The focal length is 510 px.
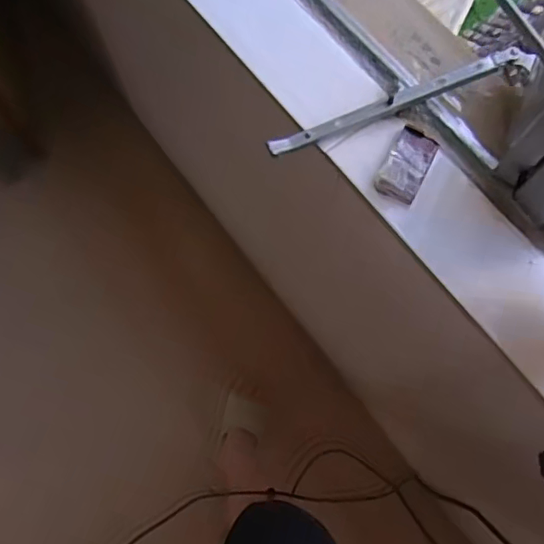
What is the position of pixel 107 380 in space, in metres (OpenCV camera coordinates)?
(-0.433, 0.285, 1.351)

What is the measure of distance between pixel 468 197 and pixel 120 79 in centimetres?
96.0

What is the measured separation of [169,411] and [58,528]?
1.255 feet

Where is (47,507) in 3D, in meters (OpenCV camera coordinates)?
(-0.542, 0.568, 1.239)

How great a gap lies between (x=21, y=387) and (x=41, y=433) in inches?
5.18

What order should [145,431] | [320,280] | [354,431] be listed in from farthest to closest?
[145,431] → [320,280] → [354,431]

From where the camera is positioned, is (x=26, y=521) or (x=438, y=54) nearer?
(x=438, y=54)

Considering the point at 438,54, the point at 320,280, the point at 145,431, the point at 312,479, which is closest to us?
the point at 438,54

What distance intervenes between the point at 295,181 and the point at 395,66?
2.205 feet

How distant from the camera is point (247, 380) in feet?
3.907

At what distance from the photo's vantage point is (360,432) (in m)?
1.129

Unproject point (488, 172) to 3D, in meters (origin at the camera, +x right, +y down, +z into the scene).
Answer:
(0.222, -0.102, 0.526)

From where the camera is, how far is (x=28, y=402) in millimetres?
1210

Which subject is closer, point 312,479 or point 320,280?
point 312,479

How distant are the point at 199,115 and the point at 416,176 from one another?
81.7cm

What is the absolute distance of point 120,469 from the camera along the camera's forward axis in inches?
53.87

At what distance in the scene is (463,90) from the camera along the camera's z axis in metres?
0.584

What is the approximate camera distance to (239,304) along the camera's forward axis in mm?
1487

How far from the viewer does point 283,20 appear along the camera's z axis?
598 millimetres

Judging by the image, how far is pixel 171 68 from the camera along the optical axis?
1.146 metres

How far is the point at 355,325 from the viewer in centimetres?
120.8

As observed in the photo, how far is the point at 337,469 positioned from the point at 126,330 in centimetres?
74.2

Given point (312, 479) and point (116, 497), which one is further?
point (116, 497)
